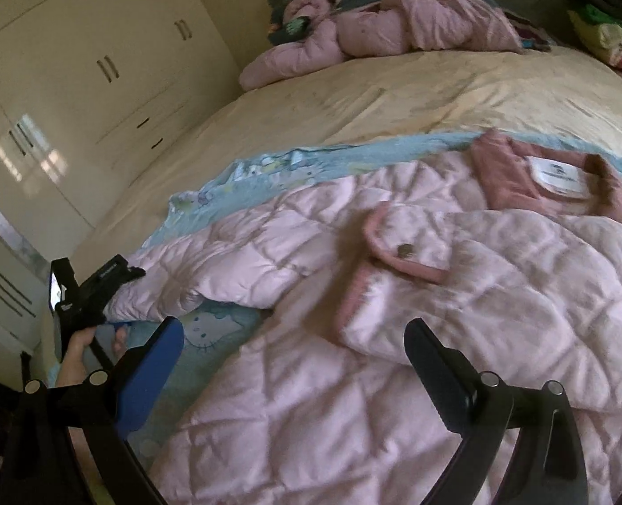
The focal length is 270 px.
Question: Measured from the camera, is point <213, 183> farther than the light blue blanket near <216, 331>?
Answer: Yes

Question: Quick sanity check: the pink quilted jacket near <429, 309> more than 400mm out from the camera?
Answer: No

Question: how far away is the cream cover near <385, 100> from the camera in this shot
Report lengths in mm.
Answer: 564

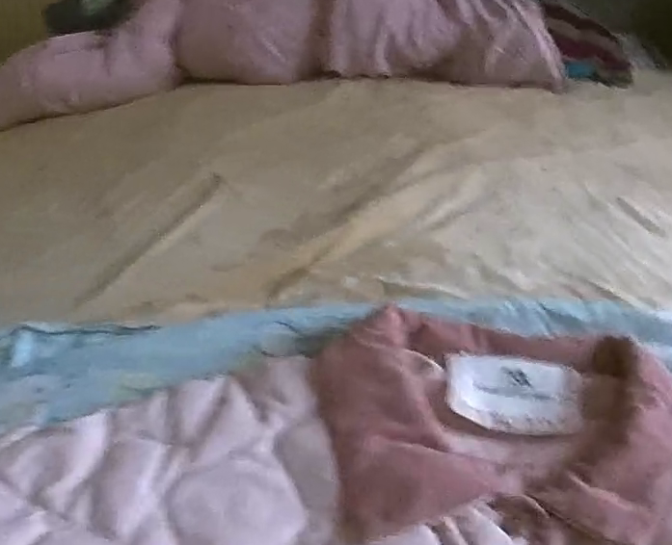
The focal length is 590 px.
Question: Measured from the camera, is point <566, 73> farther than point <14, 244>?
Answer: Yes

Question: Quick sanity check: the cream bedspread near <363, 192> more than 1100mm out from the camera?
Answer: No

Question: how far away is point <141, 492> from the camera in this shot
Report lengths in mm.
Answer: 325

